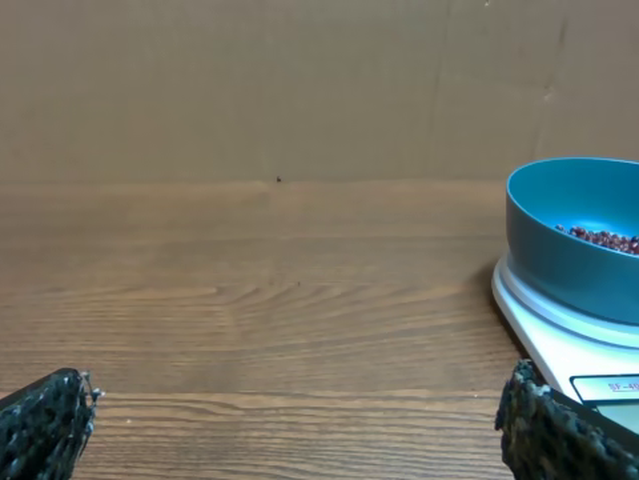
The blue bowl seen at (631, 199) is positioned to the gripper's right.
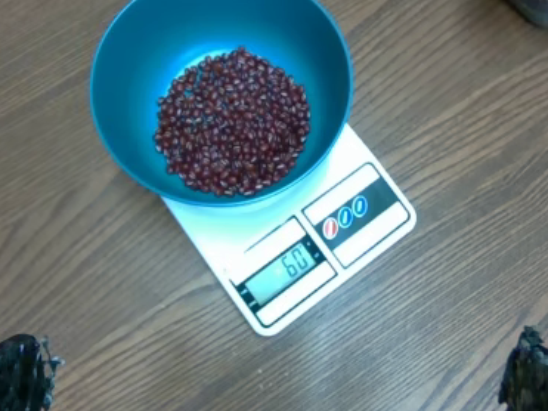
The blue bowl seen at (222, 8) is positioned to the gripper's left.
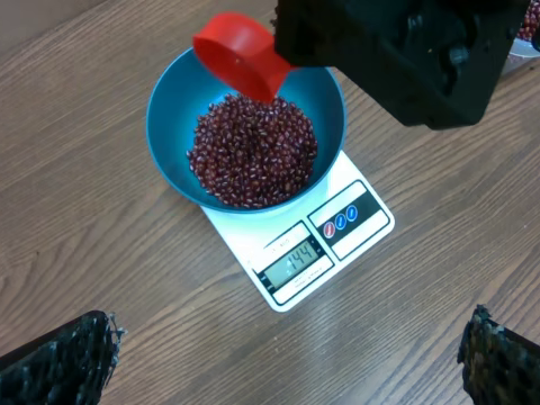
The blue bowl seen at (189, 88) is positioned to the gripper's left.
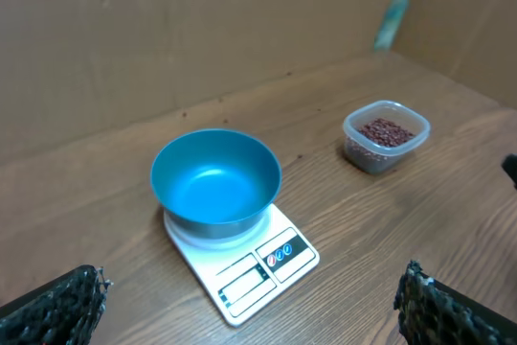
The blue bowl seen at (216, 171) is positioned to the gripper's left.
